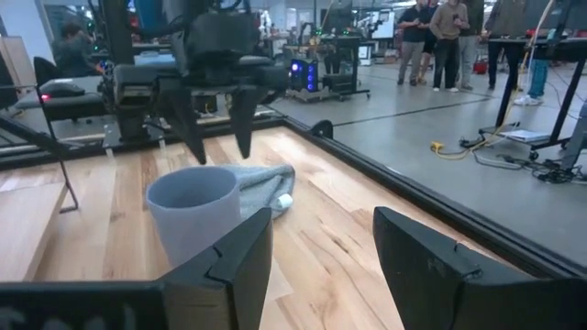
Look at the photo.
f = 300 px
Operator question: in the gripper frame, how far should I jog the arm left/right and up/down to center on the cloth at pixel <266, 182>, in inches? The gripper should go 2.2 in left and 5.4 in down.
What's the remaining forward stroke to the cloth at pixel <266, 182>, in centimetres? Around 34.4 cm forward.
